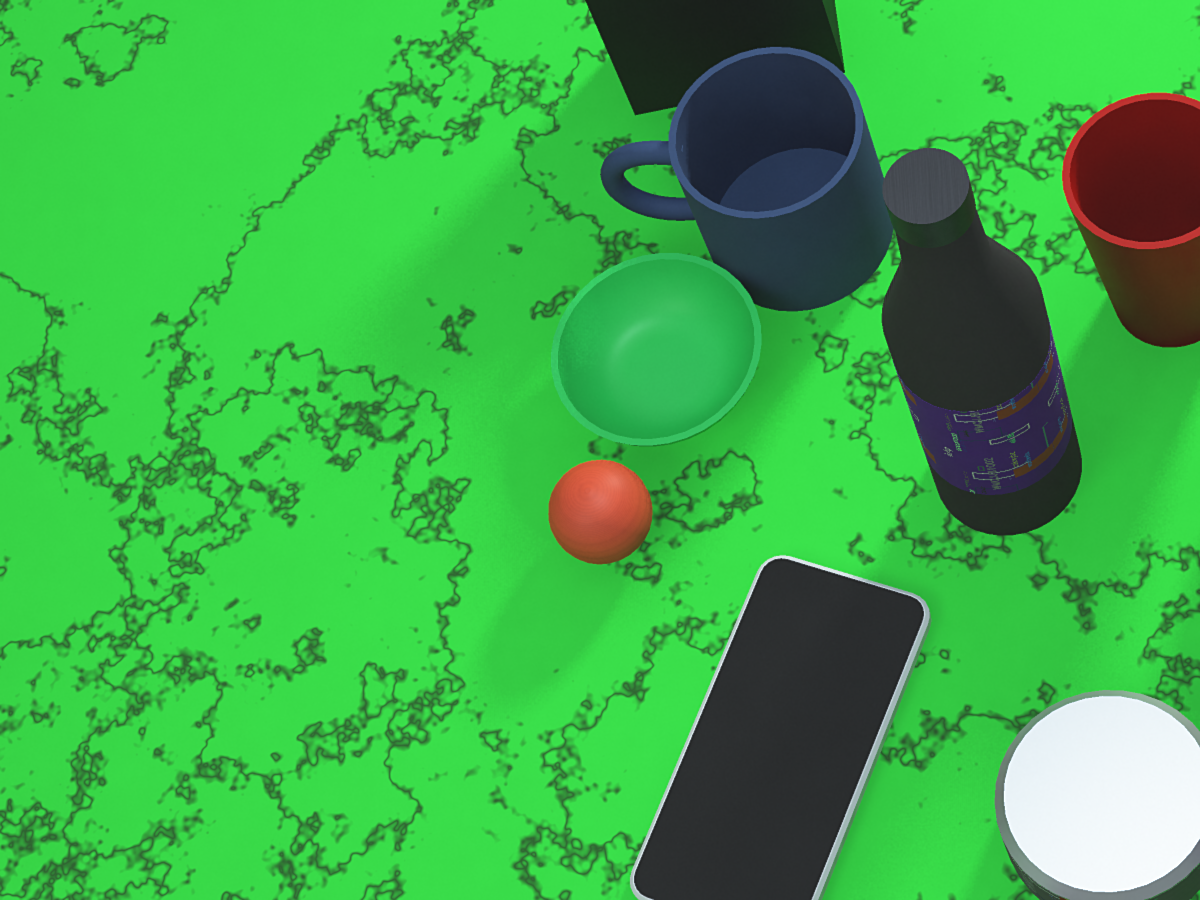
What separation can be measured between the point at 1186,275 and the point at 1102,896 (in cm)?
24.3

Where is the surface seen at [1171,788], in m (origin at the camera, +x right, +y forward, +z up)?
(0.212, 1.190, -0.126)

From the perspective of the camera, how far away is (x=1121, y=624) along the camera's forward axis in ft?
4.132

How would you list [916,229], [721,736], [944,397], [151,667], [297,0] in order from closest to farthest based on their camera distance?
[916,229] < [944,397] < [721,736] < [151,667] < [297,0]

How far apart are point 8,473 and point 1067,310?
46.7cm

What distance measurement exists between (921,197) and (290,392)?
39.2 centimetres

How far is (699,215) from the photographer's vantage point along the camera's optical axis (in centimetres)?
131.1

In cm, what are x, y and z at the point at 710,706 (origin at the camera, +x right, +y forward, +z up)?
(4.4, 127.7, -10.2)

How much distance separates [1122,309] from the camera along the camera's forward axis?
1.288 metres

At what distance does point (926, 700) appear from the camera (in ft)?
4.151

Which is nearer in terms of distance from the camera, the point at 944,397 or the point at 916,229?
the point at 916,229

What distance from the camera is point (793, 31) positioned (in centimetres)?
136.6

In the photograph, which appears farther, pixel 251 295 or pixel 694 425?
pixel 251 295

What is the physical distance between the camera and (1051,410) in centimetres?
121.7

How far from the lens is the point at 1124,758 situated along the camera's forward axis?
47.21 inches

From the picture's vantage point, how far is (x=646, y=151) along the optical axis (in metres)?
1.320

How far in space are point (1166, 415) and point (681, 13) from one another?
26.4 centimetres
